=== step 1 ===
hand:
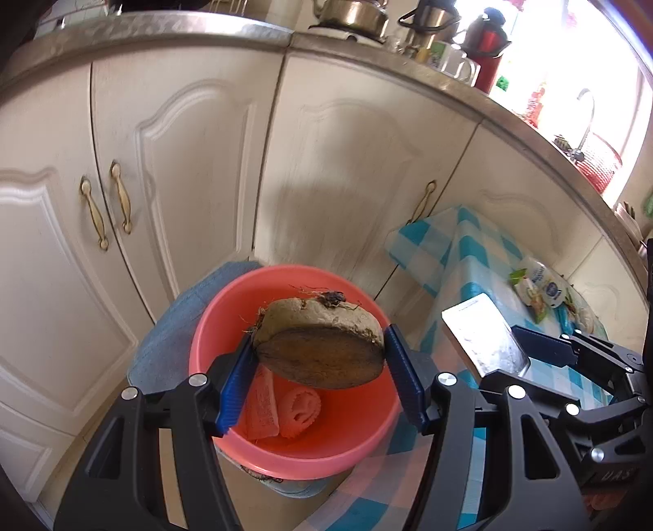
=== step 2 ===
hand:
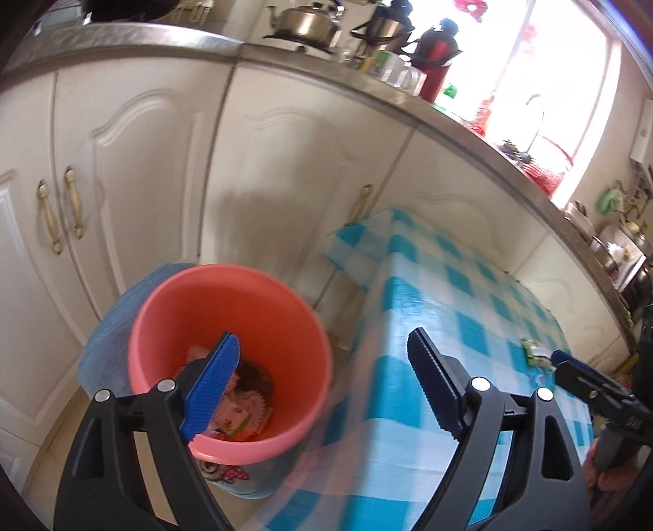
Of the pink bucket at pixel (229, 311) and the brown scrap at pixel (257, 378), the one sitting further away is the brown scrap.
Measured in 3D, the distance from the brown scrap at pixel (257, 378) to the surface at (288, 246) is 35.5 centimeters.
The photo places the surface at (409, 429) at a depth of 14.1 centimeters.
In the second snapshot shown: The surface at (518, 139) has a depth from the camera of 65.4 centimeters.
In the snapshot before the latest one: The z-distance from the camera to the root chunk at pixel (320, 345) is 9.3 centimeters.
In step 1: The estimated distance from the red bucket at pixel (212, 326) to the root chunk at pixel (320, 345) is 17.0 centimeters.
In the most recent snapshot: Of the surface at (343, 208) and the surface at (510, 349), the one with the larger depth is the surface at (343, 208).
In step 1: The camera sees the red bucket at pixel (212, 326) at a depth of 22.3 centimeters.
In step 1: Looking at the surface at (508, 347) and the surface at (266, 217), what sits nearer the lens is the surface at (508, 347).
